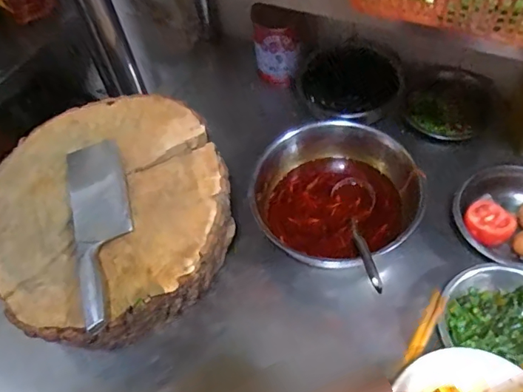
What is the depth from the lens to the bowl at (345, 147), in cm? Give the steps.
Edges: (248, 194), (424, 194)
True size across the line of sight ≈ 26.9 cm
Size in pixels = 424 - 248 = 176 px
Focal length ≈ 490 px
Depth = focal length * true size / size in pixels = 490 * 26.9 / 176 = 74.9 cm
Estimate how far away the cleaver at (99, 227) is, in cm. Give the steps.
Edges: (79, 149), (100, 328)
True size across the line of sight ≈ 23.9 cm
Size in pixels = sqrt((100 - 79)^2 + (328 - 149)^2) = 180 px
Depth = focal length * true size / size in pixels = 490 * 23.9 / 180 = 65.1 cm
